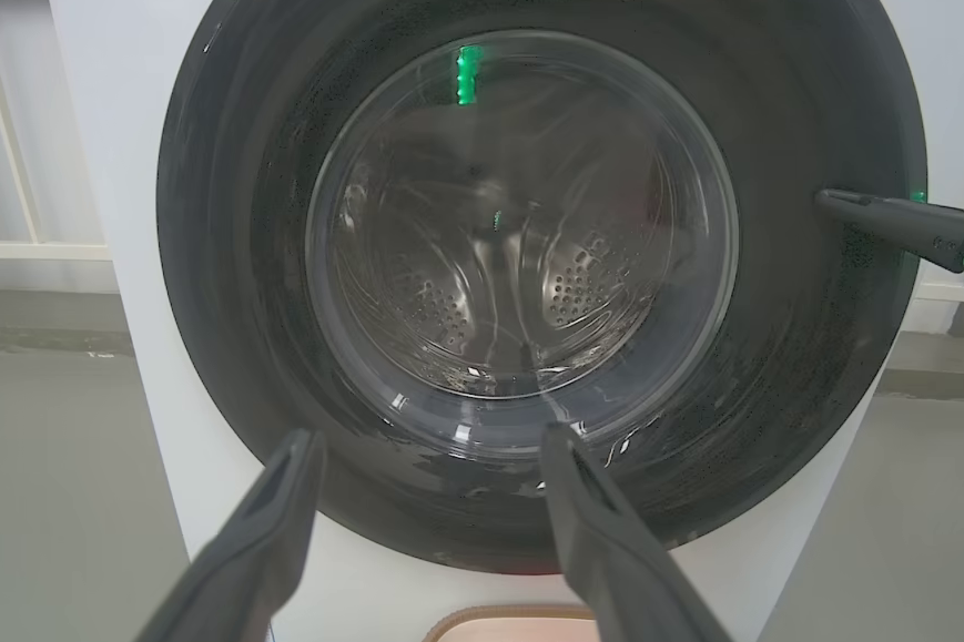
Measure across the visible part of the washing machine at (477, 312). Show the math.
Actual span ≈ 53.7 cm
Edge pixels: (128, 312), (903, 312)
Apparent span = 903 − 128 = 775 px
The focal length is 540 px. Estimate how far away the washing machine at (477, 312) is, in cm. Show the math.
Depth = focal length × actual span / apparent span = 540 × 53.7 / 775 = 37.4 cm
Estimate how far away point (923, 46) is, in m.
0.305
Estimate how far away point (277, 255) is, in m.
0.380
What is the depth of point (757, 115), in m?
0.306
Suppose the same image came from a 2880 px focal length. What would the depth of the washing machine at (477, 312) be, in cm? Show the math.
Depth = focal length × actual span / apparent span = 2880 × 53.7 / 775 = 199.6 cm
